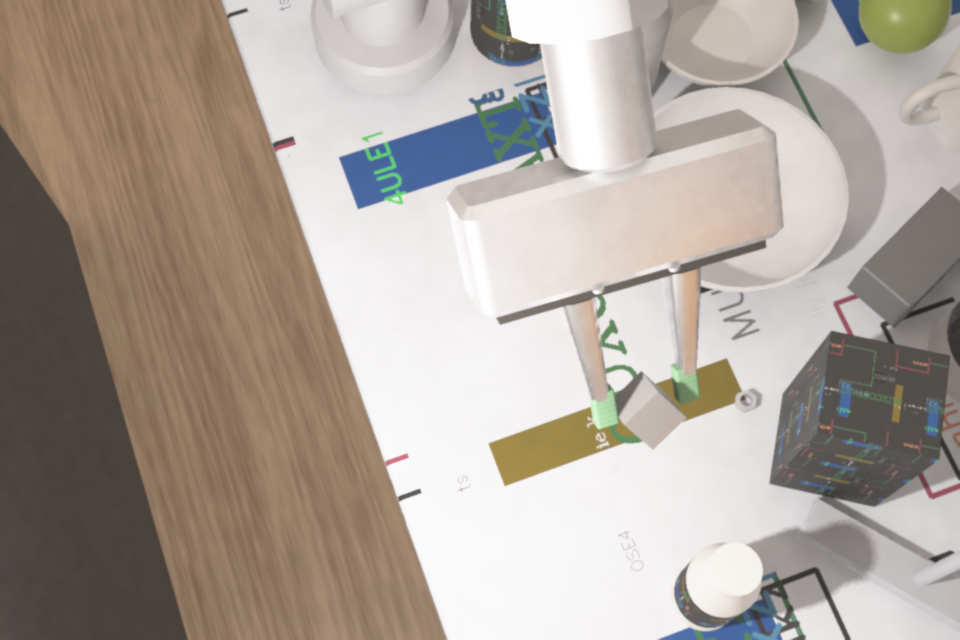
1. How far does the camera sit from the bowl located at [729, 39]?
0.985 m
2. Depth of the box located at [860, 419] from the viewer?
0.752 m
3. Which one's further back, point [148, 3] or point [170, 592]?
point [148, 3]
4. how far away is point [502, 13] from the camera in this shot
0.911 m
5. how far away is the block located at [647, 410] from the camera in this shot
0.578 m
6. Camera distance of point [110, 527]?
1.233 m
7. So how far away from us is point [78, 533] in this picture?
1.089 m
